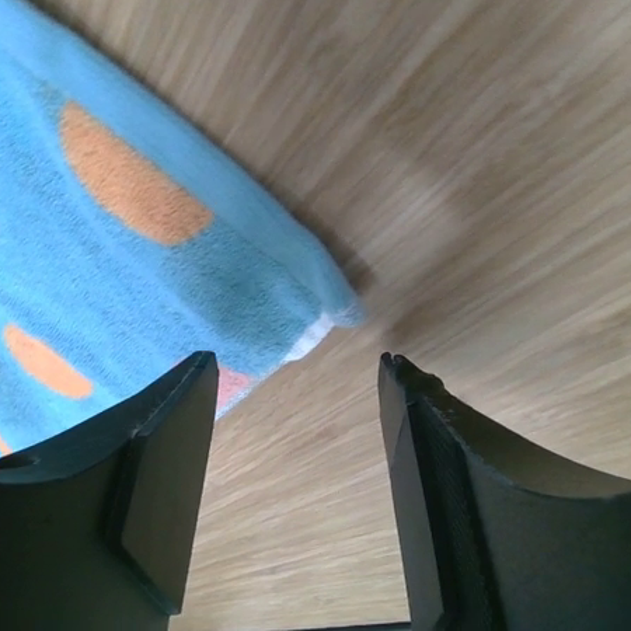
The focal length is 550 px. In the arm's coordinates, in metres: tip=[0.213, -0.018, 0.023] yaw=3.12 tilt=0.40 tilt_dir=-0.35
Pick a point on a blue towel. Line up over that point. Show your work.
Blue towel: pixel (59, 239)
Going straight down, the gripper lands at: (309, 336)
Offset right in the image: about -0.083 m
Offset up in the image: about 0.010 m
Image right, in the arm's axes = (cos(yaw), sin(yaw)) = (cos(3.12), sin(3.12)) = (-1.000, 0.022)
Image up, in the arm's axes = (-sin(yaw), cos(yaw)) = (-0.022, -1.000)
Move = offset right * image right + offset up * image up = -0.083 * (-1.000, 0.022) + 0.010 * (-0.022, -1.000) = (0.083, -0.012) m
Target = tip + move = (0.213, -0.018) + (0.083, -0.012) = (0.296, -0.030) m
Length of the move = sqrt(0.083^2 + (-0.012)^2) = 0.084 m
Lined up before the move (within 0.02 m)? 0.084 >= 0.02, so no
